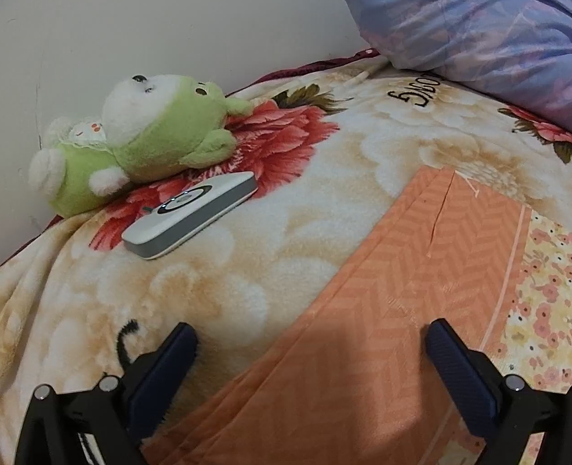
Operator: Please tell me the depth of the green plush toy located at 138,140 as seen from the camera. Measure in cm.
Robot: 20.9 centimeters
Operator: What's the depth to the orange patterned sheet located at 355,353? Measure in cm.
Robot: 9.5 centimeters
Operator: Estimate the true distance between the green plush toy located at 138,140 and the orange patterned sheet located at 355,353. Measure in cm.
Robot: 23.0 centimeters
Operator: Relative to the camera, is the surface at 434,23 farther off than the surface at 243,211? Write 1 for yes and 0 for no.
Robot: 1
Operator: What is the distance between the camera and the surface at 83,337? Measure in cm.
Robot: 11.9 centimeters
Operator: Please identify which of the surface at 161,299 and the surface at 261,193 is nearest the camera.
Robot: The surface at 161,299
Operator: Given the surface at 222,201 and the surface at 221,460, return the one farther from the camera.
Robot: The surface at 222,201
